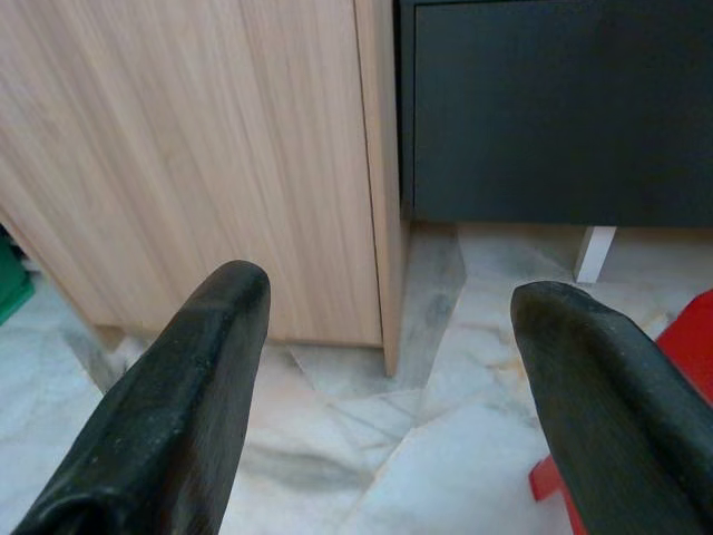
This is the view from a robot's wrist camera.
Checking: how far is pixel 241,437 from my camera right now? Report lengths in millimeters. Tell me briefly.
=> The camera sees pixel 241,437 at a depth of 84 mm.
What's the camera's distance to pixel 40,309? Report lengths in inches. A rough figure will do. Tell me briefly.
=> From where the picture was taken, pixel 40,309 is about 38 in away.
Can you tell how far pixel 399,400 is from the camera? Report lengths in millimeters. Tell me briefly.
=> Pixel 399,400 sits 743 mm from the camera.
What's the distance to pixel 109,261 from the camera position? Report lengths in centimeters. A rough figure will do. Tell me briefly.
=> The estimated depth of pixel 109,261 from the camera is 68 cm.
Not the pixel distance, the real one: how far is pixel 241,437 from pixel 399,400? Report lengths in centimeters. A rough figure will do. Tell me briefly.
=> Pixel 399,400 lies at a distance from pixel 241,437 of about 69 cm.
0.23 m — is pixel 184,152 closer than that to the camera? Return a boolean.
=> False
